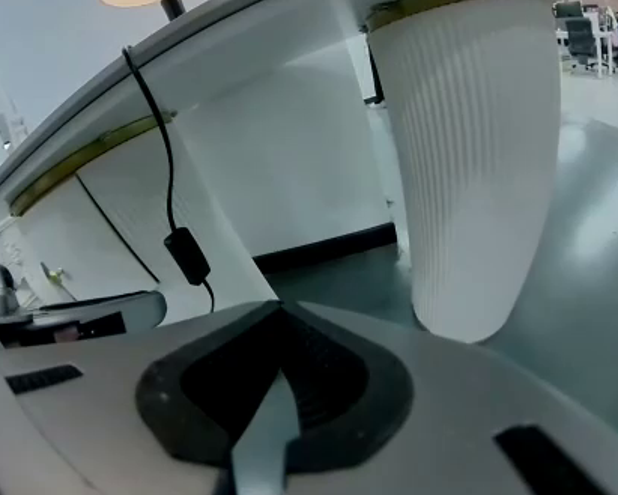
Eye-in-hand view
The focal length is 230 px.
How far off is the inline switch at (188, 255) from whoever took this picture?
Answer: Approx. 20.8 centimetres.
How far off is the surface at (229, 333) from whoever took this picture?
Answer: Approx. 8.3 centimetres.
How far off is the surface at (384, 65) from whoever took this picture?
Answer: Approx. 25.3 centimetres.
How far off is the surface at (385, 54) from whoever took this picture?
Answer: Approx. 23.3 centimetres.
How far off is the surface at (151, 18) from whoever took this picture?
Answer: Approx. 35.1 centimetres.
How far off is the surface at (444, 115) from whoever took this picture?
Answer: Approx. 22.9 centimetres.
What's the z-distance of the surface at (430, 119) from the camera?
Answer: Approx. 24.7 centimetres.
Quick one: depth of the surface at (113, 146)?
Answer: Approx. 24.0 centimetres.
